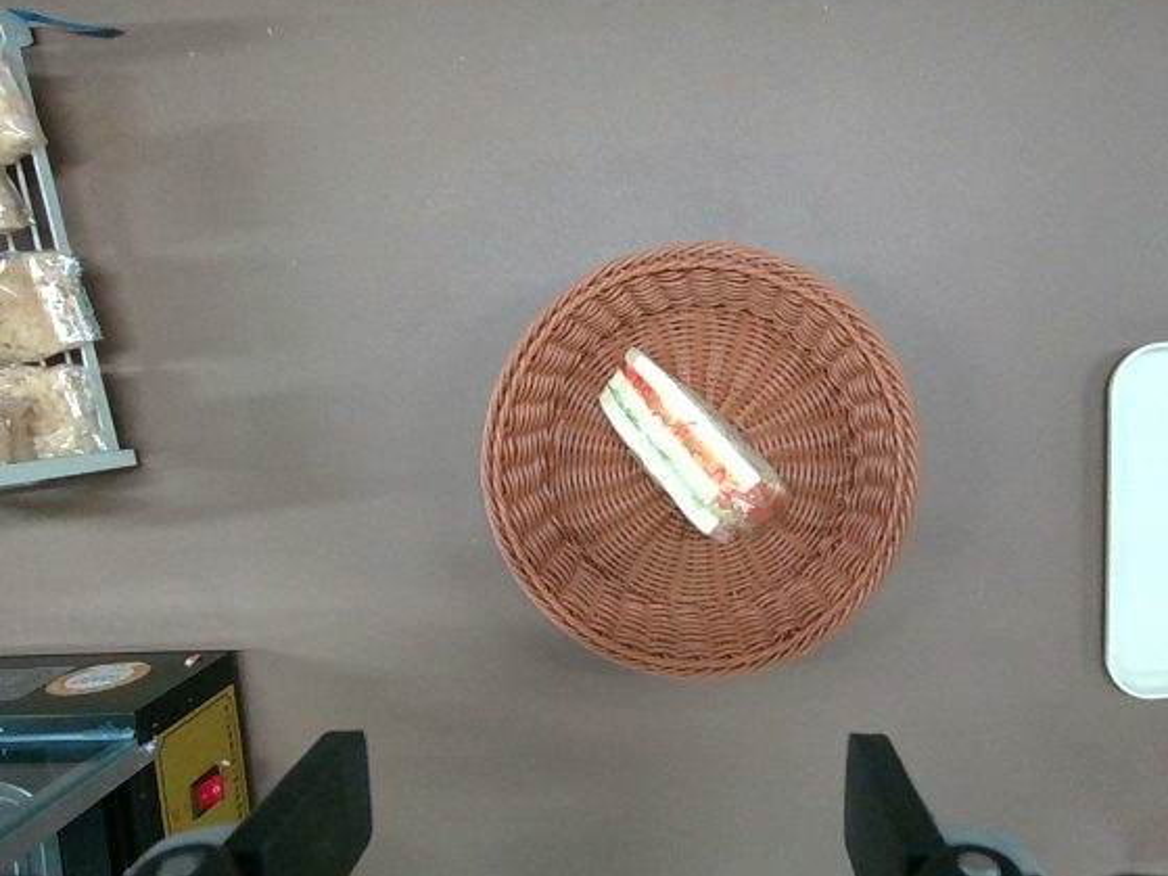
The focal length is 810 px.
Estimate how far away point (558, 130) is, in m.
0.566
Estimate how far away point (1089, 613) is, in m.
0.607
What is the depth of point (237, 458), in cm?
60.3
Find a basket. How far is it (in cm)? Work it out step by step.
Position in the image: (701, 603)
Edge pixels: (483, 459), (918, 459)
Size in the image = 918 - 483 = 435 px
True size: about 29.0 cm
Depth = focal length * true size / size in the image = 810 * 29.0 / 435 = 54.0 cm
